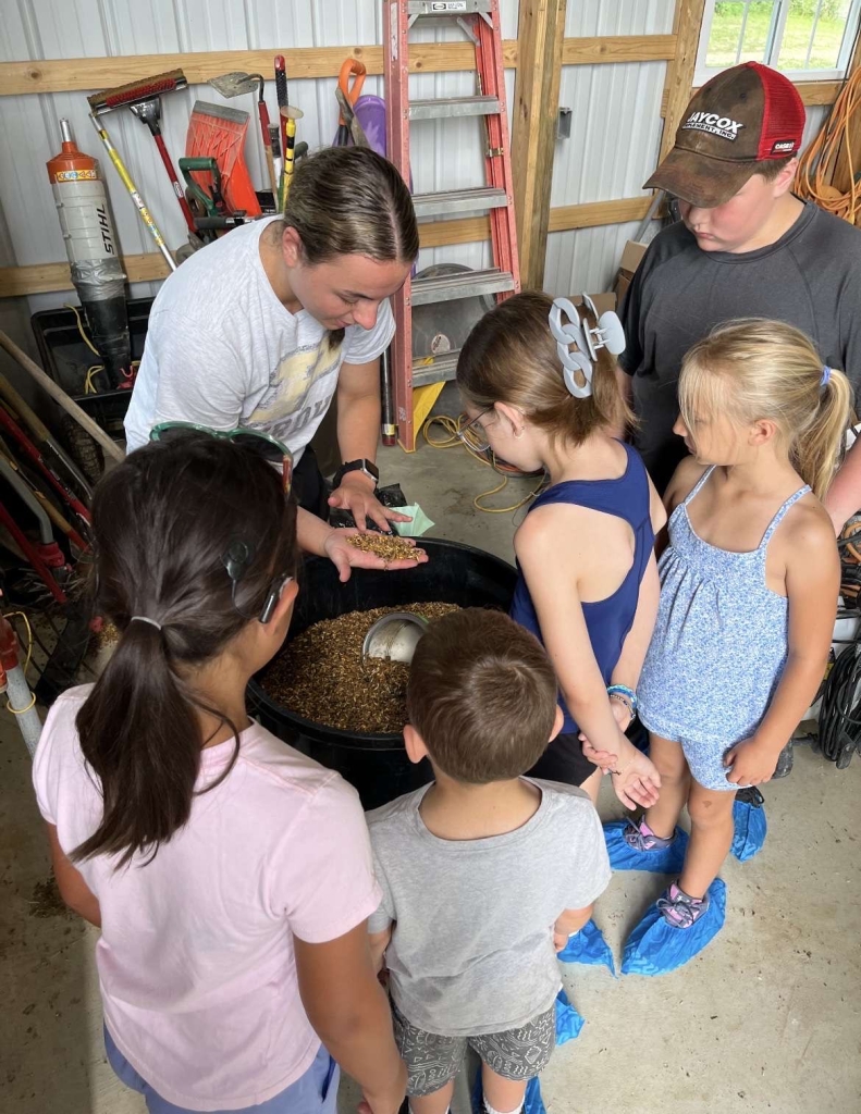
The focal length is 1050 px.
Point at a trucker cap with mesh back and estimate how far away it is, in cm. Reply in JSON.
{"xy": [732, 134], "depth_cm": 158.8}
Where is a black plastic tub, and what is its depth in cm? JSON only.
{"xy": [365, 594], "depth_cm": 192.6}
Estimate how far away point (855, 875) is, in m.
1.823
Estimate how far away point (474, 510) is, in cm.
276.6
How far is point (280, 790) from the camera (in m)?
1.087
